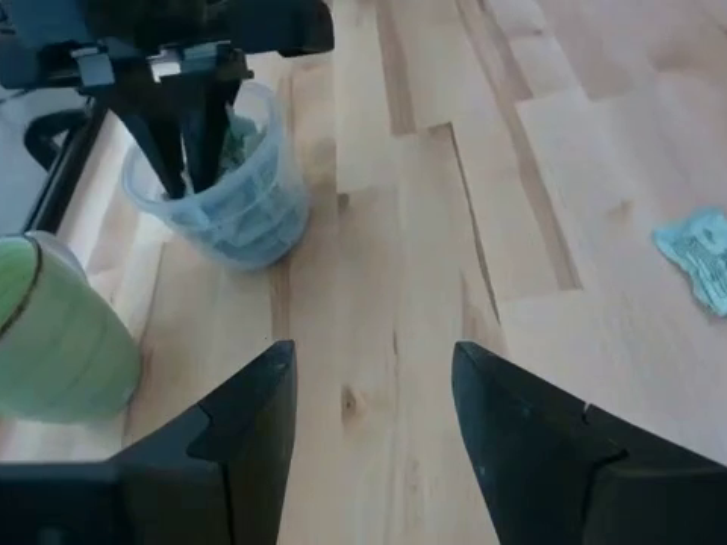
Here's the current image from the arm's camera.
The spot at pixel [156, 156] nearer to the lens than the spot at pixel [353, 230]?
Yes
Depth-wise, which is further back, the spot at pixel [402, 40] or the spot at pixel [8, 185]?
The spot at pixel [8, 185]
The spot at pixel [156, 156] and the spot at pixel [402, 40]: distance?
258 millimetres
At what distance from the camera does the spot at pixel [114, 279] appear?
370 millimetres
checking depth order, the spot at pixel [282, 273] or the spot at pixel [312, 401] nearer the camera?
The spot at pixel [312, 401]
how far the spot at pixel [312, 401] from the spot at pixel [282, 273]
95 millimetres
